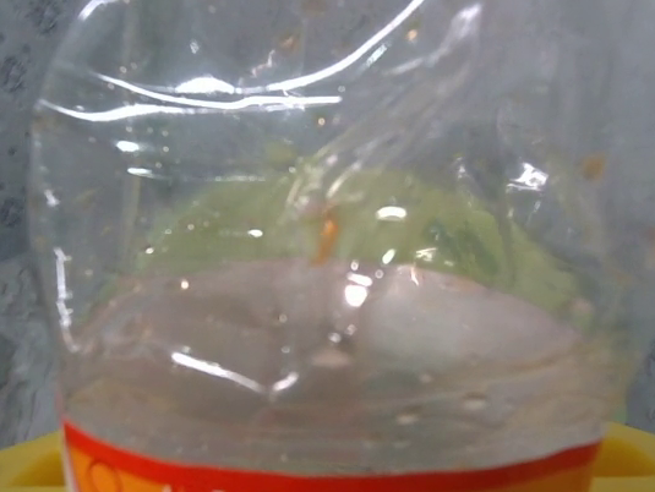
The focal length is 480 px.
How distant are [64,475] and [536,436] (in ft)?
0.241

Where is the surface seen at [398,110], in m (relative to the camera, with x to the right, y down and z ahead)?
(0.035, -0.067, 0.235)

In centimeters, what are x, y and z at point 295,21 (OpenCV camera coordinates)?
(-1.6, -11.5, 24.1)

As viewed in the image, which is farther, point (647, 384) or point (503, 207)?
point (647, 384)

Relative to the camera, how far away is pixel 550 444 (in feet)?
0.232

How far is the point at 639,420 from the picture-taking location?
1.347 feet

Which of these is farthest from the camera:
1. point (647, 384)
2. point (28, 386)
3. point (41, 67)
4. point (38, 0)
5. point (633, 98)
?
point (41, 67)

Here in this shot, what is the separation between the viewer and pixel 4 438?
1.588 ft

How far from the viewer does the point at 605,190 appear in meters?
0.236

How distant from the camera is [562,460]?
0.069 metres

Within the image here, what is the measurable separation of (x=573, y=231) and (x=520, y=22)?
0.349 ft

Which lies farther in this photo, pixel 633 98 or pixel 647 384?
pixel 647 384

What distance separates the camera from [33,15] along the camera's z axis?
580mm

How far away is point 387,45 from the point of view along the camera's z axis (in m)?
0.234

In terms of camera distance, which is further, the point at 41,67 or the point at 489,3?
the point at 41,67

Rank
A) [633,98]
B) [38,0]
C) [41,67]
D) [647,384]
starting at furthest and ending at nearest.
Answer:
[41,67], [38,0], [647,384], [633,98]

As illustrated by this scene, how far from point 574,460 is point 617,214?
0.676 ft

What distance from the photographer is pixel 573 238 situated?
242 millimetres

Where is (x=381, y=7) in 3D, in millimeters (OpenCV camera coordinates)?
(27, -118, 232)

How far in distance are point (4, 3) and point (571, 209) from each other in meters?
0.652

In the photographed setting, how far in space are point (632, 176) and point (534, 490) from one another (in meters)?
0.218

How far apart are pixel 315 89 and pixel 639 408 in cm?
38.6

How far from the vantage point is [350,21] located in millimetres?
236
